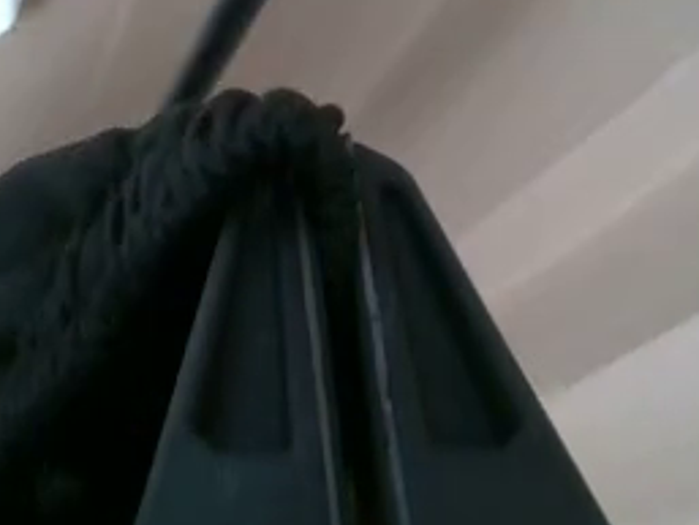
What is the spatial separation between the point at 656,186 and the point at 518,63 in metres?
0.13

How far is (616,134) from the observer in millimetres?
605

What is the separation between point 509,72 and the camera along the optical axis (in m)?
0.61

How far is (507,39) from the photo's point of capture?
1.981ft

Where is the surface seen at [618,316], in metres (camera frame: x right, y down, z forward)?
(0.206, 0.041, 0.718)

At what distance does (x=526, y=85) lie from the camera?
615 mm

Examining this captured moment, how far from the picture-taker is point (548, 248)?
70.7cm

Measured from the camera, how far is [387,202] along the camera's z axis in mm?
115

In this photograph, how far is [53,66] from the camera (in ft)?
2.71

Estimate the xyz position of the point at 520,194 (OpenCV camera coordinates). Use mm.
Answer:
(124, -52, 669)

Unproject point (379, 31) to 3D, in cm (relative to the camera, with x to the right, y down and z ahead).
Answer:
(2.0, -17.1, 64.6)

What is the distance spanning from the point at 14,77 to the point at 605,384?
619 mm

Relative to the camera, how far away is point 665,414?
2.543ft

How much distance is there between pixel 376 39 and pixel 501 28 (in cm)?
9.7

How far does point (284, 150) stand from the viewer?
0.356 ft
